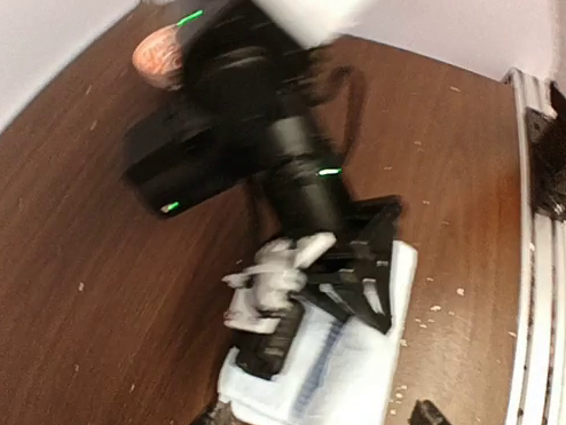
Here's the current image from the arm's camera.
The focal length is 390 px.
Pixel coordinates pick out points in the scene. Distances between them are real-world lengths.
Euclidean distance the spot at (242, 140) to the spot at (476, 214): 29.3 cm.
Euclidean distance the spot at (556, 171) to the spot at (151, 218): 48.8 cm.
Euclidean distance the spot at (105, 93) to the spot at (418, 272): 45.5 cm.
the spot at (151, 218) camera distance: 37.4 cm.
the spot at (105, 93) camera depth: 48.1 cm.
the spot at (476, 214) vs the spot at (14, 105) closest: The spot at (476, 214).
